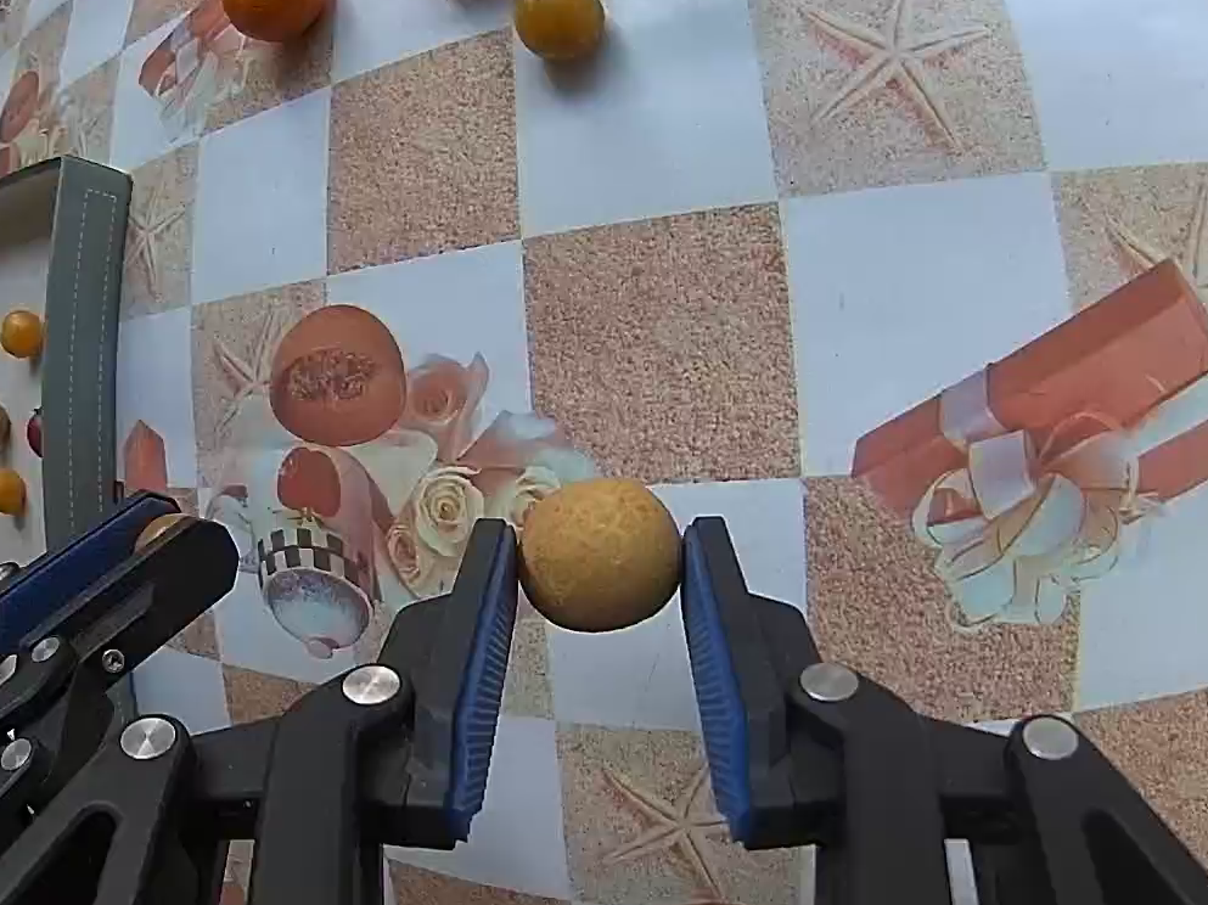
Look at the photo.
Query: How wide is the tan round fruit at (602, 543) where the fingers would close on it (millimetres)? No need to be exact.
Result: 25
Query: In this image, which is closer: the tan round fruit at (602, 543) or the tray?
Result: tan round fruit
